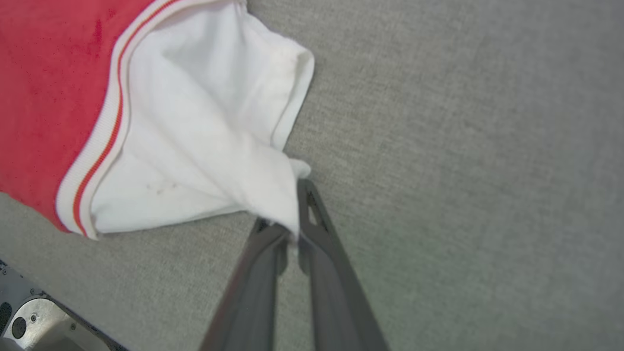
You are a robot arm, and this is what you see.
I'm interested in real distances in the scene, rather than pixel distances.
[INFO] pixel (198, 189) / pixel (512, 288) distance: 138mm
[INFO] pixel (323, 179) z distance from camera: 131mm
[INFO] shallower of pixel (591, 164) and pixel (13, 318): pixel (591, 164)
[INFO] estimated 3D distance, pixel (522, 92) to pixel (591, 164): 40mm
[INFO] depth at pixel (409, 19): 136mm
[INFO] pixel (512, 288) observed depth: 124mm
